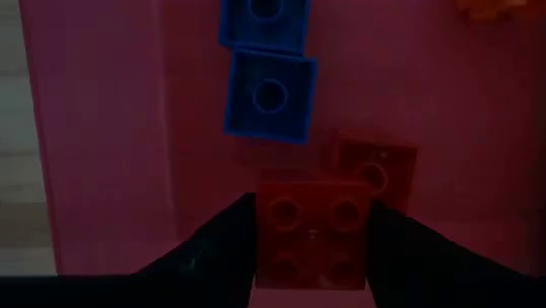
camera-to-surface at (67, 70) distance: 15.2 cm
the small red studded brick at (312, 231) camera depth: 9.1 cm
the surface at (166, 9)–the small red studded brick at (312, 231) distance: 11.7 cm
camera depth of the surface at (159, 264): 6.2 cm
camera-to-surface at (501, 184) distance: 14.7 cm
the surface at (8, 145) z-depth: 16.0 cm
